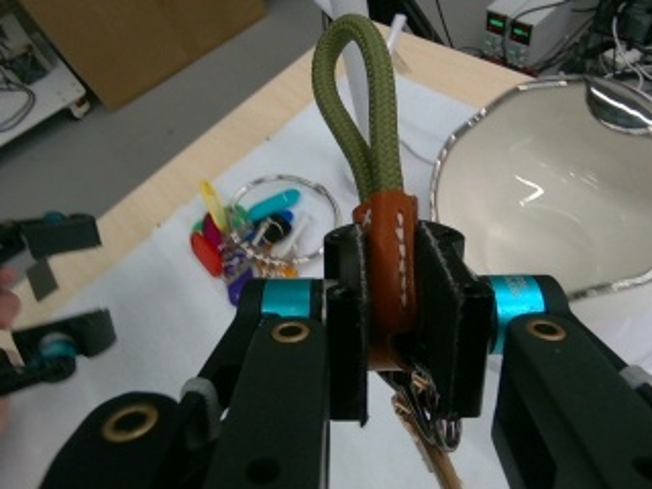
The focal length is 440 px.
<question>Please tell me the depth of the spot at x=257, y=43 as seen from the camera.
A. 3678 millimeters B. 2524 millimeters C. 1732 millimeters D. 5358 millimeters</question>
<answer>C</answer>
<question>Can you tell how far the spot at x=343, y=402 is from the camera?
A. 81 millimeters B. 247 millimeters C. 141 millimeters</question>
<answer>A</answer>
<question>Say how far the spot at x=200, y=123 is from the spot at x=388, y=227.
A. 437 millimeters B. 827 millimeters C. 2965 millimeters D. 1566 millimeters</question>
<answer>D</answer>
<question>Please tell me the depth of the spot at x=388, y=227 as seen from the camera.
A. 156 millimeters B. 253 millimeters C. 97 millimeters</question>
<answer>C</answer>
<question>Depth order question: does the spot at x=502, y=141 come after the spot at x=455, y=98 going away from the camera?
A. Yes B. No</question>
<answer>B</answer>
